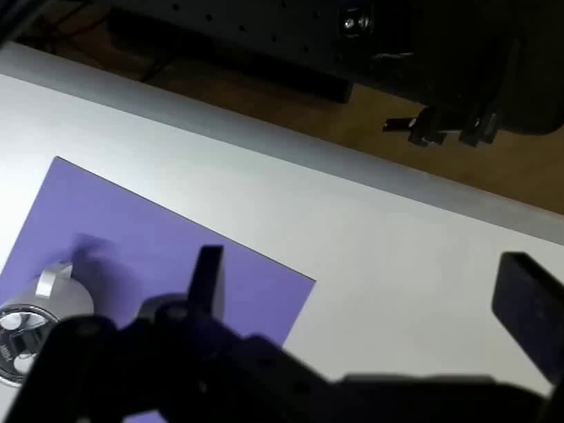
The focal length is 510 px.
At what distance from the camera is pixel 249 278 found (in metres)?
0.588

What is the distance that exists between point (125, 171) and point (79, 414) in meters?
0.492

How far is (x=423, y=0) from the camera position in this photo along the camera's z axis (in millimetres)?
502

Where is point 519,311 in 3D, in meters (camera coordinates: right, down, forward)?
(0.069, 0.029, 0.148)

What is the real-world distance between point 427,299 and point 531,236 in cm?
14.6

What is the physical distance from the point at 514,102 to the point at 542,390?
1.230 feet

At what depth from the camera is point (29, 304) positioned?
1.533 ft

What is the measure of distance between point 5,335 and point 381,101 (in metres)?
1.168

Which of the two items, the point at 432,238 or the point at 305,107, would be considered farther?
the point at 305,107

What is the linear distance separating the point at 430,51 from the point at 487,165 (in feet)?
3.517

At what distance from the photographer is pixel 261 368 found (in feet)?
0.293

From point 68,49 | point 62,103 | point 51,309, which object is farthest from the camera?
point 68,49

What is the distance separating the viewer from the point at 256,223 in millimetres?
577

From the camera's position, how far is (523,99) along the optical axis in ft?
1.778

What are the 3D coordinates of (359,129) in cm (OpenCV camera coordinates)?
(21.7, -23.1, 143.3)

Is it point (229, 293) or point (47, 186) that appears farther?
point (229, 293)

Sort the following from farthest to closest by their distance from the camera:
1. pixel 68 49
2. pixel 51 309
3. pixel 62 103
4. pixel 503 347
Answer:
pixel 68 49 > pixel 503 347 > pixel 62 103 > pixel 51 309

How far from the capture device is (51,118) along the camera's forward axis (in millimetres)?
530

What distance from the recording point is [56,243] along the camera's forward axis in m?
0.556

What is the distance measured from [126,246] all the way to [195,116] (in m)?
0.165

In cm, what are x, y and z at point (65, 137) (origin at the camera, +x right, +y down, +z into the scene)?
(-23.3, -7.9, 53.5)

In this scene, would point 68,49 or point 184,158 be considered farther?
point 68,49

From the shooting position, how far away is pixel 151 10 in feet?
1.647
